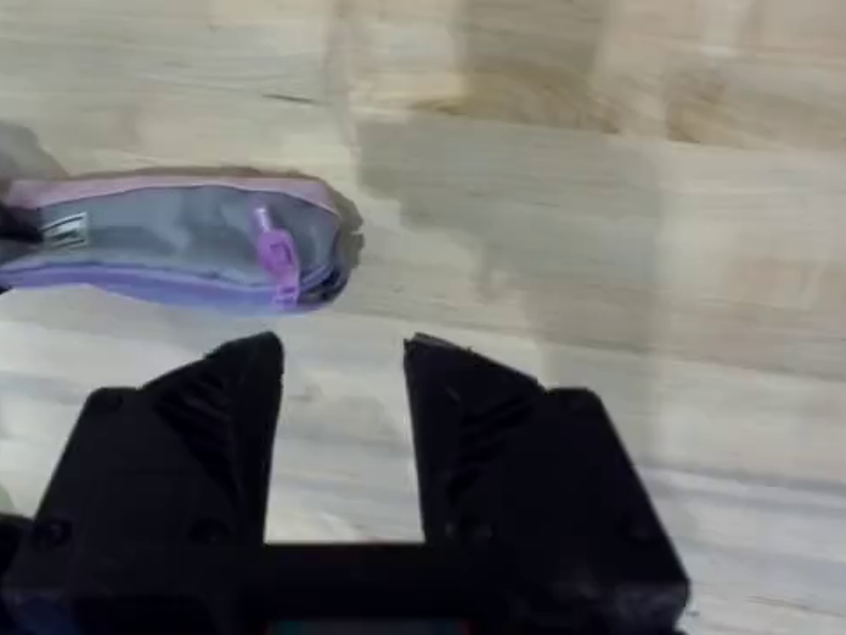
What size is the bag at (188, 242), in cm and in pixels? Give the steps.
Actual size ≈ 17.3 cm
Endpoints: (43, 241), (344, 245)
Size in pixels = √((344 - 43)² + (245 - 241)²) = 301 px
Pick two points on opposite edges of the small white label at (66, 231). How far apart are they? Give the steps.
Actual size ≈ 2.6 cm
Endpoints: (43, 234), (87, 229)
Size in pixels = √((87 - 43)² + (234 - 229)²) = 44 px
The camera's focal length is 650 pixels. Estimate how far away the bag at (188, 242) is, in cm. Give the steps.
Depth = focal length × actual size / size in pixels = 650 × 17.3 / 301 = 37.4 cm
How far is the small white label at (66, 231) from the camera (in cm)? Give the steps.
Depth = focal length × actual size / size in pixels = 650 × 2.6 / 44 = 38.4 cm
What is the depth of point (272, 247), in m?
0.34
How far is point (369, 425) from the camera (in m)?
0.47
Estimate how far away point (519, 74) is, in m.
0.36
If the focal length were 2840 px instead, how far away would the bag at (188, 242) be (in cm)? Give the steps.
Depth = focal length × actual size / size in pixels = 2840 × 17.3 / 301 = 163.2 cm
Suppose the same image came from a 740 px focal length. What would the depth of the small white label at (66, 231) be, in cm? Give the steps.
Depth = focal length × actual size / size in pixels = 740 × 2.6 / 44 = 43.7 cm
